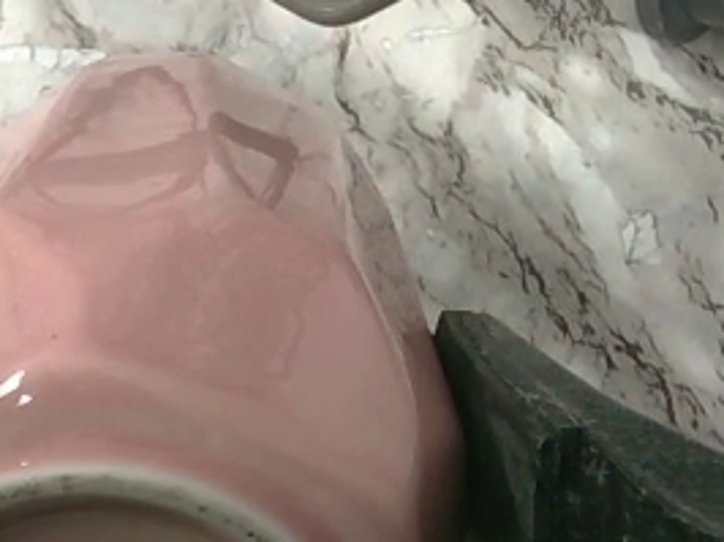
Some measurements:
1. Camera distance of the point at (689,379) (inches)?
9 in
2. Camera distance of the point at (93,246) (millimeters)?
102 mm
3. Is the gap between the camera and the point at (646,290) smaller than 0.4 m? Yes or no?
yes
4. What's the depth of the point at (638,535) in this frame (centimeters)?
9 cm
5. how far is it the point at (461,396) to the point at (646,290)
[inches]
4 in
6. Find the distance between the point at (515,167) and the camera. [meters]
0.25 m
